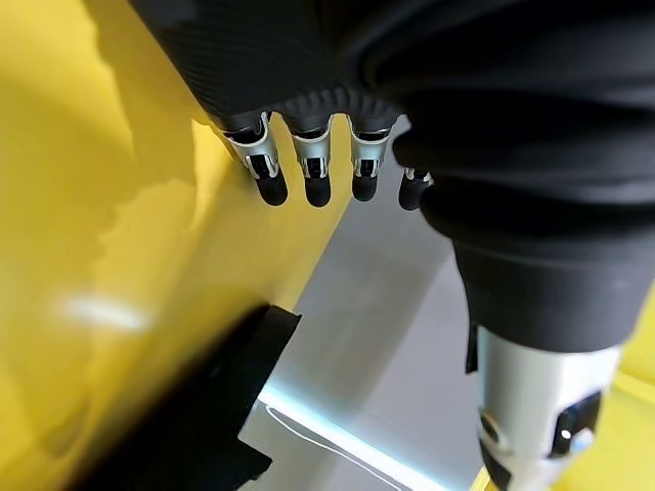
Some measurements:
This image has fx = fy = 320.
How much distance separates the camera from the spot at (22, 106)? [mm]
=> 66 mm from the camera.
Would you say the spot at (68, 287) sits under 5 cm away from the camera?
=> No
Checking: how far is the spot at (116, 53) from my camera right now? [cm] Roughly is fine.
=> Somewhere near 8 cm.
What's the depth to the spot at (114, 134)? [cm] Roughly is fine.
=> Somewhere near 9 cm.
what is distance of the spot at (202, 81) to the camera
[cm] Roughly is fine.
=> 8 cm, roughly.
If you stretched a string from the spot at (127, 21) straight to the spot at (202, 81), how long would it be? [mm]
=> Approximately 22 mm.
